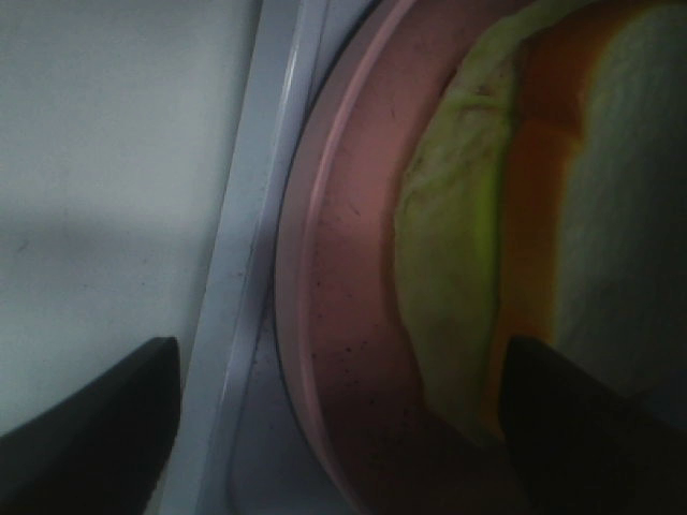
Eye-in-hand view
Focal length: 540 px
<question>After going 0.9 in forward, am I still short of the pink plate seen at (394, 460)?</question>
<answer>yes</answer>
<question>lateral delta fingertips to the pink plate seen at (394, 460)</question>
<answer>right by 0.018 m</answer>
